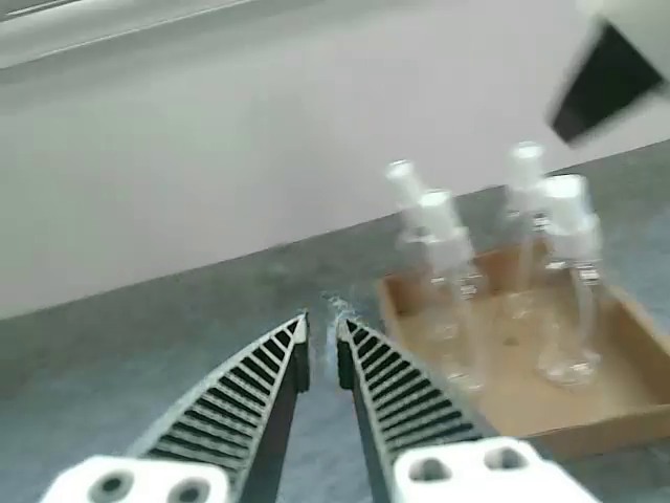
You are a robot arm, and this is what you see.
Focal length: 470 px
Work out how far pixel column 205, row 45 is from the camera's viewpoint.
approximately 0.434 m

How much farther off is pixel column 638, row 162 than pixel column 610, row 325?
approximately 0.169 m

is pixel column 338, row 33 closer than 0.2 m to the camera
no

